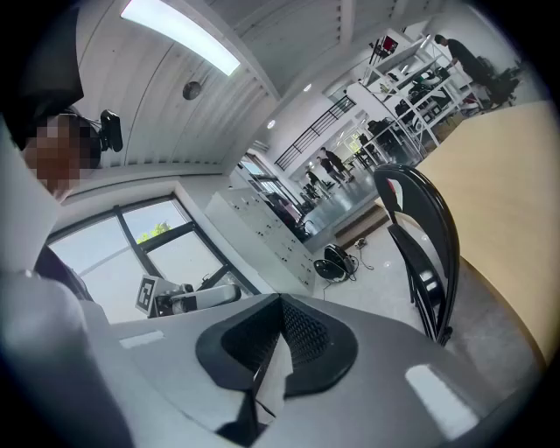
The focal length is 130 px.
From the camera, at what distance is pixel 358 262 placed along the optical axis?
1.479 m

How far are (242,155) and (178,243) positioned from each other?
206.3 centimetres

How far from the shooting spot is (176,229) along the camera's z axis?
1529 mm

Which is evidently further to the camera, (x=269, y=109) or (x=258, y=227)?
(x=269, y=109)

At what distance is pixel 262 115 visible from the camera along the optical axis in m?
2.021

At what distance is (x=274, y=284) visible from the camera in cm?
175.2

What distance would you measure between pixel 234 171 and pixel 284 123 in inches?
203.37

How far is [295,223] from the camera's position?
10.152 ft

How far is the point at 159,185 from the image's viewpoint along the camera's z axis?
142.4 cm

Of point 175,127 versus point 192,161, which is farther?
point 192,161

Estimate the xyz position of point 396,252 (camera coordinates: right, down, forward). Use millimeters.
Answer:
(1203, 262, 1097)

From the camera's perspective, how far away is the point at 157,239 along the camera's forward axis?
1257mm

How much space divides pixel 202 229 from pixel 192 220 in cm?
21.3

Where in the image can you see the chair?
(423, 253)

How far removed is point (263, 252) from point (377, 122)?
16.834 ft

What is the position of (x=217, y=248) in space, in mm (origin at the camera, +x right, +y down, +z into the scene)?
(-937, 325, 1844)

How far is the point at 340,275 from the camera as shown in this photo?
1.374m

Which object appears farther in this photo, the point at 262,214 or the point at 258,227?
the point at 262,214
